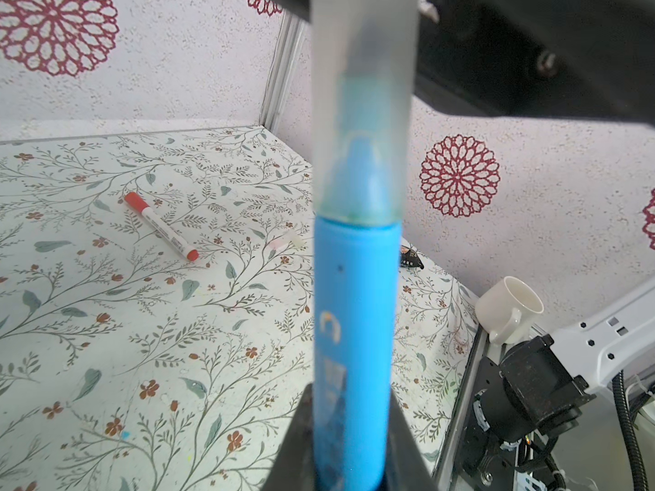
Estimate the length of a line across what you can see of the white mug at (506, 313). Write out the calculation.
Actual size: about 11.4 cm
Endpoints: (487, 332), (532, 290)
Size in pixels = sqrt((532 - 487)^2 + (332 - 290)^2) = 62 px
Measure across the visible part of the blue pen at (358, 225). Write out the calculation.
Actual size: about 1.4 cm
Endpoints: (315, 224), (401, 227)
Size in pixels = sqrt((401 - 315)^2 + (227 - 224)^2) = 86 px
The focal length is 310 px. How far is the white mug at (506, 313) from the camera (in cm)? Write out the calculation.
Distance from the camera = focal length * actual size / size in pixels = 310 * 11.4 / 62 = 57.0 cm
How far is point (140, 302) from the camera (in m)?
0.359
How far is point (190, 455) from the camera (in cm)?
27.7
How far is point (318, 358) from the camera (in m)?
0.058
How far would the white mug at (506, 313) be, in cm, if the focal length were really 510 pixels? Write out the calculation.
Distance from the camera = focal length * actual size / size in pixels = 510 * 11.4 / 62 = 93.8 cm
